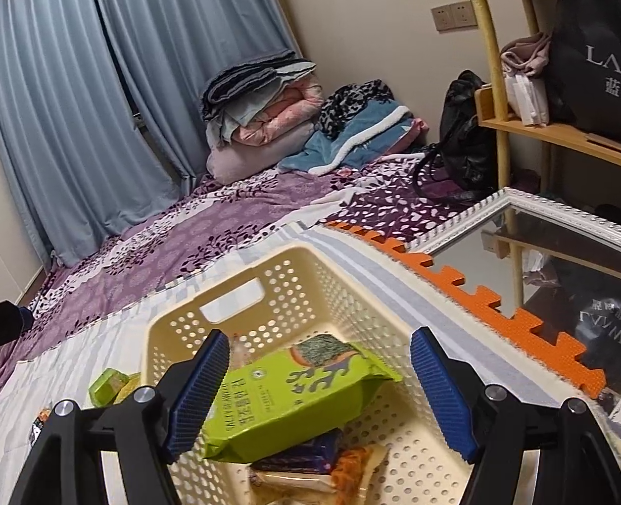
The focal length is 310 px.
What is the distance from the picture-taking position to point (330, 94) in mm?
1358

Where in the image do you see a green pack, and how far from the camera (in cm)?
(282, 406), 17.4 cm

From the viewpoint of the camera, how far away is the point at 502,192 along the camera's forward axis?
18.78 inches

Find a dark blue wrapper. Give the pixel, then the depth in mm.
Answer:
[301, 458], 171 mm

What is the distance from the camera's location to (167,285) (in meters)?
0.776

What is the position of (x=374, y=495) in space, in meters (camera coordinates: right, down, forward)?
(0.046, 0.180, 0.169)

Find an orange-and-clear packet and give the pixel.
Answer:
(346, 479)

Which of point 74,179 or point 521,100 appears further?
point 74,179

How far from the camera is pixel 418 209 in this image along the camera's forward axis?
71.0 centimetres

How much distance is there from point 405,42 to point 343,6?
16.15 inches

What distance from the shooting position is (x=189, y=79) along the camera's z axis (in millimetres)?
1427

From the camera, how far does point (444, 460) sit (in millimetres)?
172

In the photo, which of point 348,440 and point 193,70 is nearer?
point 348,440

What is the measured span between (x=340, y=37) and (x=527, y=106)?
1.131 metres

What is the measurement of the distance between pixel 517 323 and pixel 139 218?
1.671 m

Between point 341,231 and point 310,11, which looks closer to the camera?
point 341,231

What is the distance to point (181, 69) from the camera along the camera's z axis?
4.504 ft

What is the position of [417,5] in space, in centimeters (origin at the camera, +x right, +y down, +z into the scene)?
(35.2, -83.4, 72.8)

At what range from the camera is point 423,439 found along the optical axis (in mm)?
194

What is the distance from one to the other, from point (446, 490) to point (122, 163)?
1723 mm
